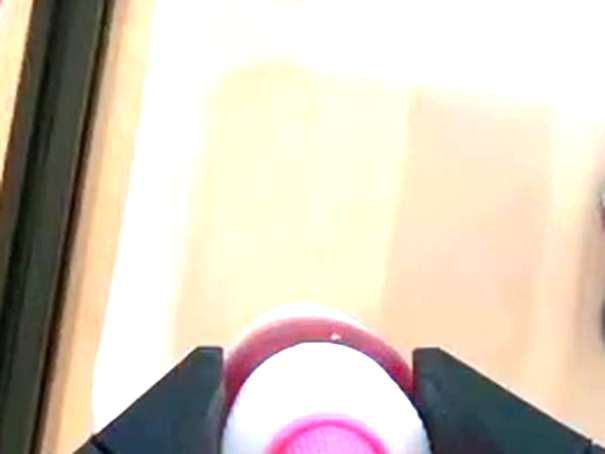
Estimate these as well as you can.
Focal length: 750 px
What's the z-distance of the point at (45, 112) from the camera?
The camera is 221 mm from the point at (45, 112).

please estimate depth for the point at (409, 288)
Roughly 238 mm.

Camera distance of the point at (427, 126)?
244 mm, roughly.

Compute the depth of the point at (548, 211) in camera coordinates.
It's about 244 mm away.

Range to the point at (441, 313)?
The depth is 238 mm.

